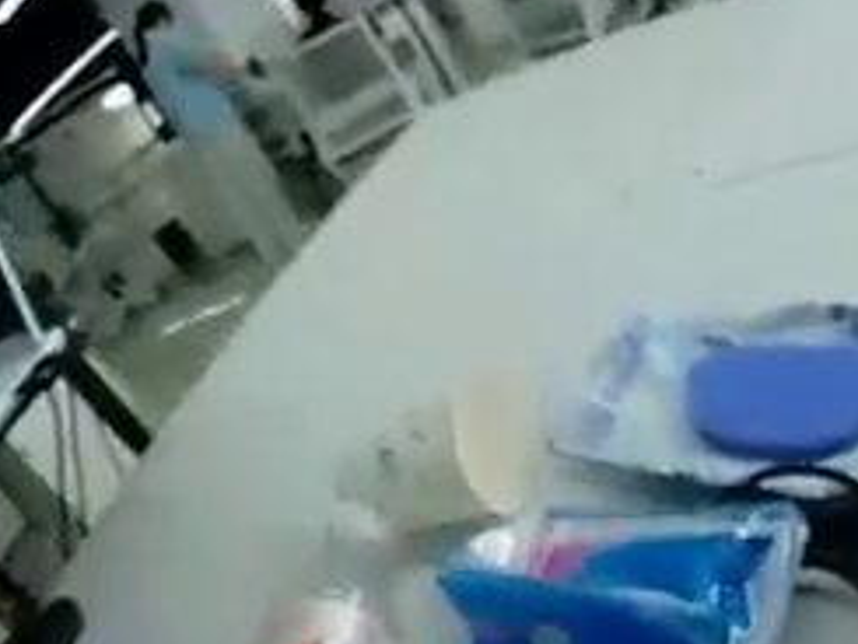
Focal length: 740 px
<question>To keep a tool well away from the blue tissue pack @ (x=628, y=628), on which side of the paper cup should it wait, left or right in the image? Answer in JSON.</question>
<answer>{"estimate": "left"}</answer>
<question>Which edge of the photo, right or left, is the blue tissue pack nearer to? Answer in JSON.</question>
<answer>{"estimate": "right"}</answer>
